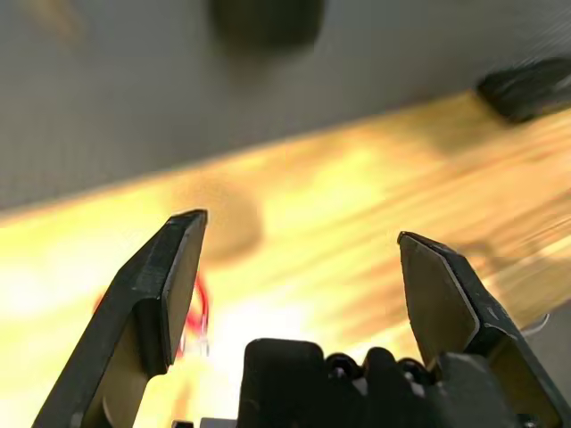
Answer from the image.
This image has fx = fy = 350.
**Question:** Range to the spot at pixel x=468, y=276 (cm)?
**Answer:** 9.1 centimetres, roughly.

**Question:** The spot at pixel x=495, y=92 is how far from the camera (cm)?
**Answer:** Approximately 45.6 centimetres.

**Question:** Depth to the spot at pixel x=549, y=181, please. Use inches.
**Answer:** The camera is 15.8 inches from the spot at pixel x=549, y=181.

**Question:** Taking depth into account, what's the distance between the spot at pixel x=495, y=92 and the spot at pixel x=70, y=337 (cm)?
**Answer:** That's roughly 54.7 centimetres.

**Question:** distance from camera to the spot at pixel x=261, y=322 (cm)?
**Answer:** I'd estimate 30.1 centimetres.

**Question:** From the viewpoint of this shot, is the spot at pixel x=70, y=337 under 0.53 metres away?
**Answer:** Yep.

